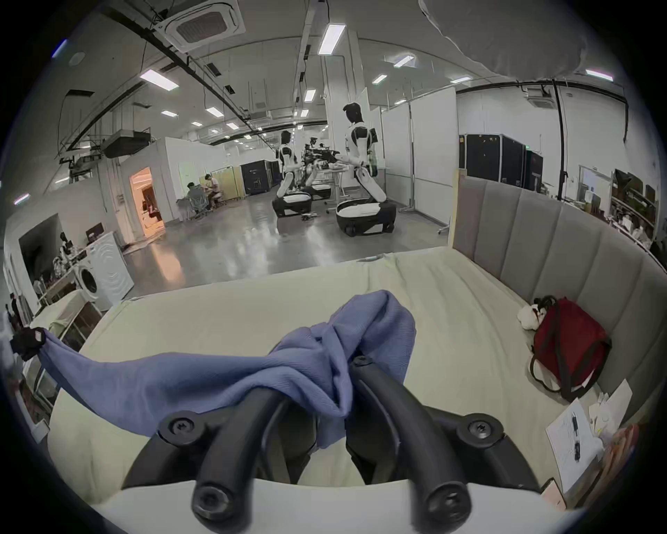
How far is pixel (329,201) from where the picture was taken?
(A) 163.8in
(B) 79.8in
(A)
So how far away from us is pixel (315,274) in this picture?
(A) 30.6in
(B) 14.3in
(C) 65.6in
(A)
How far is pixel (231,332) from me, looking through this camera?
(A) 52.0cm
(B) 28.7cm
(A)
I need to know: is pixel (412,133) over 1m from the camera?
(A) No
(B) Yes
(B)
